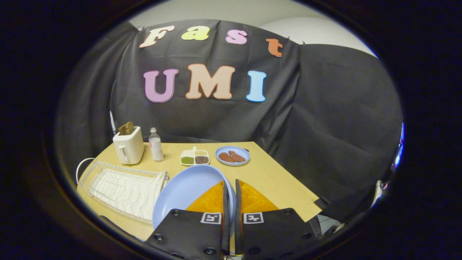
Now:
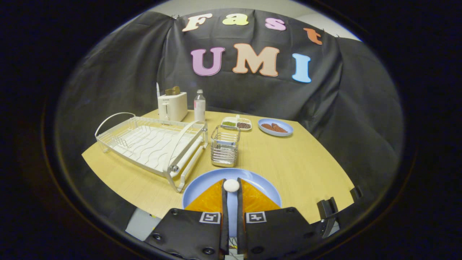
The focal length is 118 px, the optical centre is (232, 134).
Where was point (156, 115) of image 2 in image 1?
[114, 151]
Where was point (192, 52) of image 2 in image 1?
[145, 75]
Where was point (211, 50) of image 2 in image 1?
[164, 72]
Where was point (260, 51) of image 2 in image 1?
[214, 72]
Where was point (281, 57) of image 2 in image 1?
[236, 77]
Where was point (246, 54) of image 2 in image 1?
[200, 76]
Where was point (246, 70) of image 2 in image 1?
[199, 95]
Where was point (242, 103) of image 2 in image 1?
[197, 129]
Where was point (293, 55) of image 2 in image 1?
[248, 72]
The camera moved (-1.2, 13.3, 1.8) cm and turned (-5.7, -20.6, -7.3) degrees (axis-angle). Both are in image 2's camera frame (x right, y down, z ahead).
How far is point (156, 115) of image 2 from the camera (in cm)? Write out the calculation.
In image 1: (114, 151)
Lens distortion: too large to triangulate
Estimated depth ≈ 74.4 cm
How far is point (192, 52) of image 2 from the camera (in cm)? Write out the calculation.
In image 1: (145, 75)
Lens distortion: too large to triangulate
Estimated depth ≈ 70.9 cm
